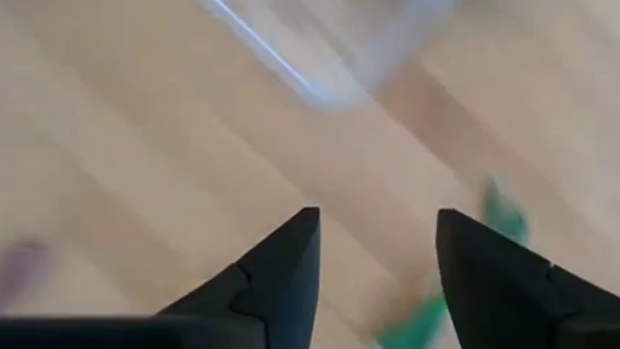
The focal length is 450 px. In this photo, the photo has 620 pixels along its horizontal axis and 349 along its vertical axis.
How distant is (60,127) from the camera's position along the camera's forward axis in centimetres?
34.9

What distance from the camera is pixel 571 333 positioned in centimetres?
5.6

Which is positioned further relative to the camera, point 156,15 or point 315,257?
point 156,15

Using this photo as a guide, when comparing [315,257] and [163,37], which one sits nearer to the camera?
[315,257]

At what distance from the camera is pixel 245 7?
358mm

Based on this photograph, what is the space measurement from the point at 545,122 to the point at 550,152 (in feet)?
0.085

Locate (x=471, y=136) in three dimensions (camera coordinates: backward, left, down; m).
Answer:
(-0.359, -0.134, -0.032)

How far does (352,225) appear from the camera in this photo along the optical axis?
1.156 ft

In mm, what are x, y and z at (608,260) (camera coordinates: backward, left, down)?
(-358, -250, 73)

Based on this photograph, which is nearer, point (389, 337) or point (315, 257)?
point (315, 257)

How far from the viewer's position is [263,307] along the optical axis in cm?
6.3

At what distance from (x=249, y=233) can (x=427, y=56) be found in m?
0.203

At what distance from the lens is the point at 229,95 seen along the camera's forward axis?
13.93 inches

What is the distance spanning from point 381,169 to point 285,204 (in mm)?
81

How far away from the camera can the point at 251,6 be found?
358 millimetres

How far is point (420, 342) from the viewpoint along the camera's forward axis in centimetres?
34.8

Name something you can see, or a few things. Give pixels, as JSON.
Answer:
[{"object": "green cable", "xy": [433, 318]}]

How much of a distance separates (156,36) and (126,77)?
0.040 m
